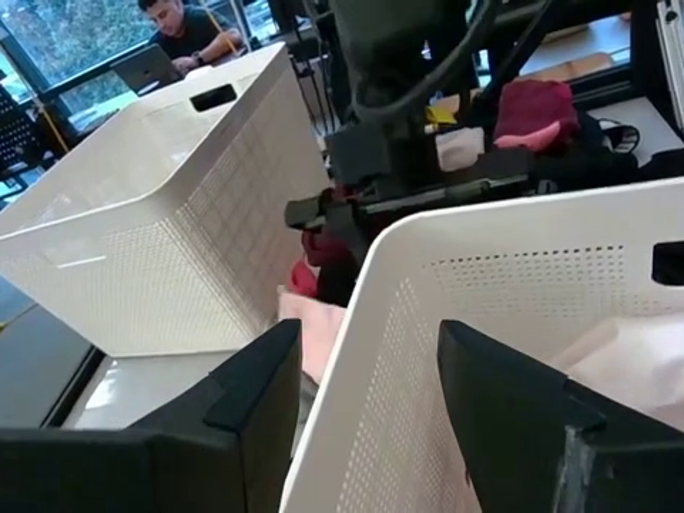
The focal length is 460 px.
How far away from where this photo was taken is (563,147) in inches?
17.97

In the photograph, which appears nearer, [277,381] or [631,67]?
[277,381]

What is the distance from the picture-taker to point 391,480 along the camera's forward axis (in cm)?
19.2

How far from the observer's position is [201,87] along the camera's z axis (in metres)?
0.690

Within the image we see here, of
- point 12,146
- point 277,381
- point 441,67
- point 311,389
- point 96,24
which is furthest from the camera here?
point 96,24

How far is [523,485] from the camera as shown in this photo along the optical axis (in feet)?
0.223

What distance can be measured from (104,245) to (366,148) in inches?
10.54

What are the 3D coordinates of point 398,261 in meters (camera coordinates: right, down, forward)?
(0.025, 0.002, 0.213)

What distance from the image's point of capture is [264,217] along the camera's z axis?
0.513 meters

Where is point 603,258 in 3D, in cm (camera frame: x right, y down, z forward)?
(10.6, 0.1, 19.3)

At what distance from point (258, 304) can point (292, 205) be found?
0.160 metres

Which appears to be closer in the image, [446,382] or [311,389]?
[446,382]

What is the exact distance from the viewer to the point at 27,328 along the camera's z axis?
2609 mm

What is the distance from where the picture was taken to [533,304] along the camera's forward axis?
0.713 ft

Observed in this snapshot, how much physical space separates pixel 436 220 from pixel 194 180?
0.267 meters

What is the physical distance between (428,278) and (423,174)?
122mm

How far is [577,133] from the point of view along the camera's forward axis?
1.558 feet

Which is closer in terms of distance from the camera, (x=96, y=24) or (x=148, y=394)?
(x=148, y=394)

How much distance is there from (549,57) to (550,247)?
0.694 m

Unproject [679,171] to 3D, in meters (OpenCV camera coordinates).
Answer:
(0.307, -0.078, 0.437)

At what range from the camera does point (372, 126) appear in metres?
0.299

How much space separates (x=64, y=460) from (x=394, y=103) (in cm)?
29.9

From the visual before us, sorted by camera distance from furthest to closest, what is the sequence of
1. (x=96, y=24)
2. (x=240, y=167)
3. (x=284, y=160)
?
(x=96, y=24), (x=284, y=160), (x=240, y=167)
